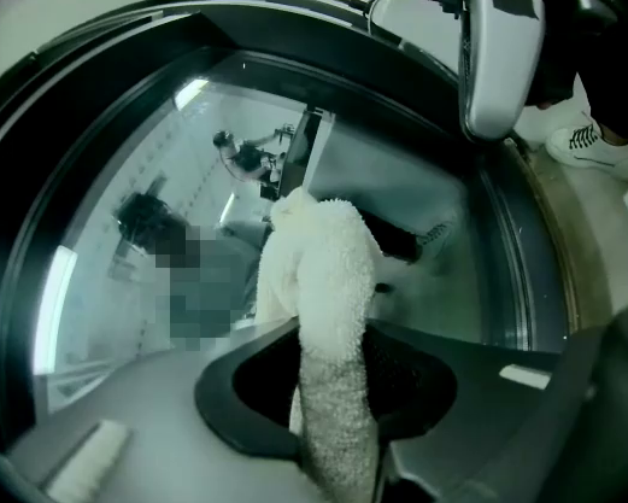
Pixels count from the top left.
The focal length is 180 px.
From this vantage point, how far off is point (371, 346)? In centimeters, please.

7.6 cm.

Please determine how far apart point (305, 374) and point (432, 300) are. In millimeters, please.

About 715 mm apart.

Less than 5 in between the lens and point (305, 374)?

yes

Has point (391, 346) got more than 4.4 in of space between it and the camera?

no

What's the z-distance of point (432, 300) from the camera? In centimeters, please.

It's about 61.2 cm away.

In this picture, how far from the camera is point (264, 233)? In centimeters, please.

Somewhere near 67.2 cm.

